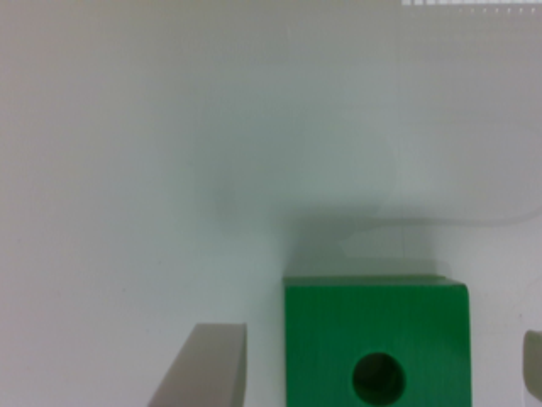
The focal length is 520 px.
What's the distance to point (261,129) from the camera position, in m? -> 0.196 m from the camera.
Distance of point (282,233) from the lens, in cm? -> Roughly 19.6 cm.
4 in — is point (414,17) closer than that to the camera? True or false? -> False
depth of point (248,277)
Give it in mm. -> Estimated at 195 mm.
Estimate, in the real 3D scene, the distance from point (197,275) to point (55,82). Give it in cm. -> Somewhere around 8.9 cm.
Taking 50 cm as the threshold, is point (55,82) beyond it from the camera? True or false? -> False
